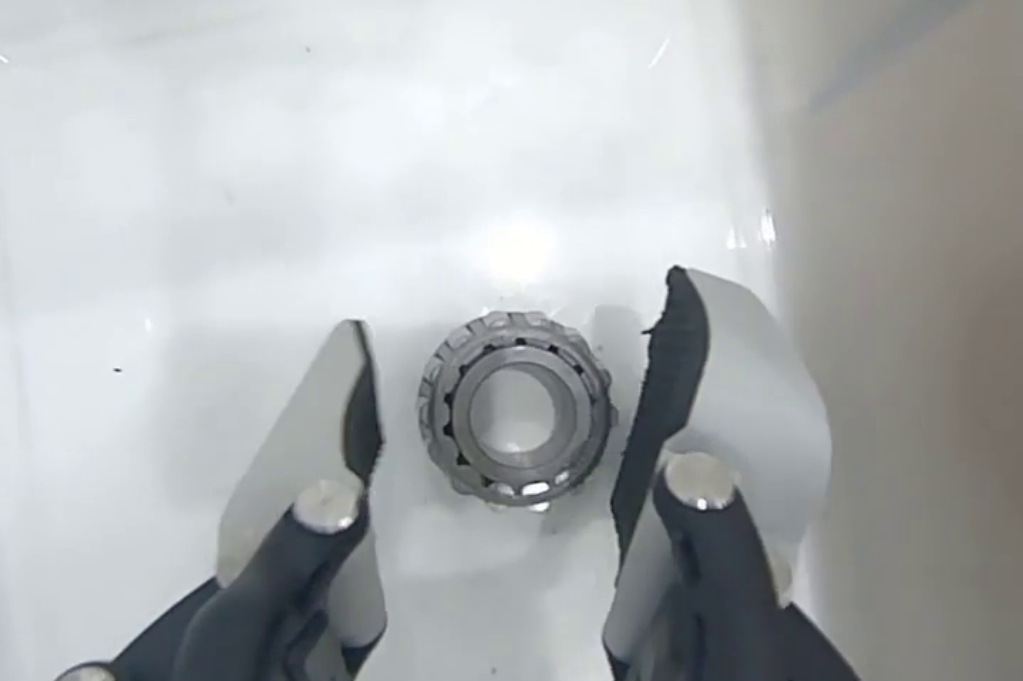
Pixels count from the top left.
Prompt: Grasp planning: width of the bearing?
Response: ~1.4 in

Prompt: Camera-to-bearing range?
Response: ~5.0 in

